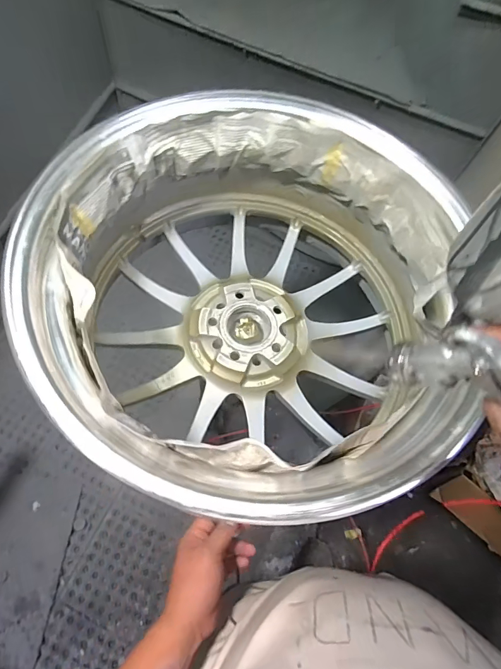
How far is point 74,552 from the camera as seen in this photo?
125.6cm

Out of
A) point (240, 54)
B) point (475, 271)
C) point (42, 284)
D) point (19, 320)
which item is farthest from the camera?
point (240, 54)

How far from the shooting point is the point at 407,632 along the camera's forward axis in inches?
12.07

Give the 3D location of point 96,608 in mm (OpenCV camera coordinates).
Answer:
(-487, 863, 1195)

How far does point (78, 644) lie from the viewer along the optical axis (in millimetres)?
1152

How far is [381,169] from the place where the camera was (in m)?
0.477

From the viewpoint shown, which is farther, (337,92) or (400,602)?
(337,92)

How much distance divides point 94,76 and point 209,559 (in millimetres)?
1268

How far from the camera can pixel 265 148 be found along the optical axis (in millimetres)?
510

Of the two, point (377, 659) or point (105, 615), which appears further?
point (105, 615)

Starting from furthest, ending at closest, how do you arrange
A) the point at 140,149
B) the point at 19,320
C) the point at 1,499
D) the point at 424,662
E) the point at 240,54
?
the point at 1,499, the point at 240,54, the point at 140,149, the point at 19,320, the point at 424,662

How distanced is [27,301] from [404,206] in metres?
0.436

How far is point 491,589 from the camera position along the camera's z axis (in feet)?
4.443

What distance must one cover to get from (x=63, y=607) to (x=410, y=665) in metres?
1.307

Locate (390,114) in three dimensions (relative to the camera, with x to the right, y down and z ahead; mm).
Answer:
(391, -619, 1116)

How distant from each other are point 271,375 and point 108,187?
1.007ft

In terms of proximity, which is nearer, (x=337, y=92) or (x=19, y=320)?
(x=19, y=320)

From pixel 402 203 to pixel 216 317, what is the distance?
0.911ft

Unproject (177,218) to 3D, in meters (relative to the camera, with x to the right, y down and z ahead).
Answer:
(-0.116, -0.181, 0.605)

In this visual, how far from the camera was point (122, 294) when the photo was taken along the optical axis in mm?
865

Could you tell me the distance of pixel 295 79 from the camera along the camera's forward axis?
118.5cm

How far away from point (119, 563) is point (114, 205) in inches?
48.38

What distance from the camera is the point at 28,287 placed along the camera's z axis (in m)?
0.366
